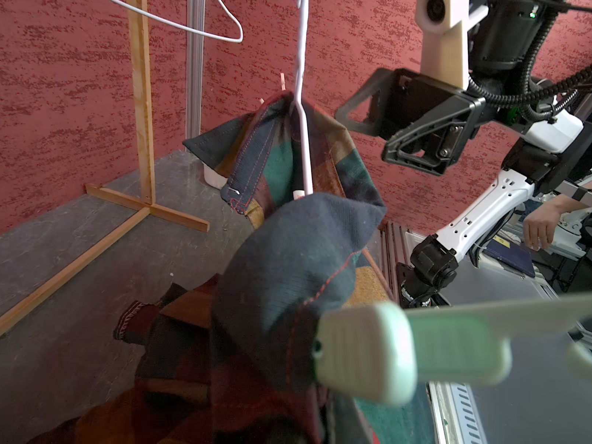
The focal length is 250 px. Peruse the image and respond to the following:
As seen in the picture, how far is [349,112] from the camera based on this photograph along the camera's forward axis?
9.49 inches

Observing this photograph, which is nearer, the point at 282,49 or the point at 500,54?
the point at 500,54

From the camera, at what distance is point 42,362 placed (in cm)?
33.8

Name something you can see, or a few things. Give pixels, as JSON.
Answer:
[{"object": "mint clothespin", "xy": [366, 346]}]

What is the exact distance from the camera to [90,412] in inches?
8.44

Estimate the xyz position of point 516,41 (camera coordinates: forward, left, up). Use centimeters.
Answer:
(22.2, -21.3, 16.3)

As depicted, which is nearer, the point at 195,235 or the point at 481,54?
the point at 481,54

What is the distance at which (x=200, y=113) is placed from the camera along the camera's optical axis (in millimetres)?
850

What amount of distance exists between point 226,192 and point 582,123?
0.57 metres

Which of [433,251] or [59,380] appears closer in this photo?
[59,380]

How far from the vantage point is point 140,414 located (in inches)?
8.10

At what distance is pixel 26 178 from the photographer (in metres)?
0.48

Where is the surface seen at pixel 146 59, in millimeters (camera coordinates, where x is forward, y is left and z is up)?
(425, 242, 249)

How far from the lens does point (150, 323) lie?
9.68 inches

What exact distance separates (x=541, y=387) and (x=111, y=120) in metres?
1.06

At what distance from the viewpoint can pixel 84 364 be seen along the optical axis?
13.63 inches

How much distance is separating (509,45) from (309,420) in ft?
1.09

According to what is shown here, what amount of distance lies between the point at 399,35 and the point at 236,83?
479 millimetres
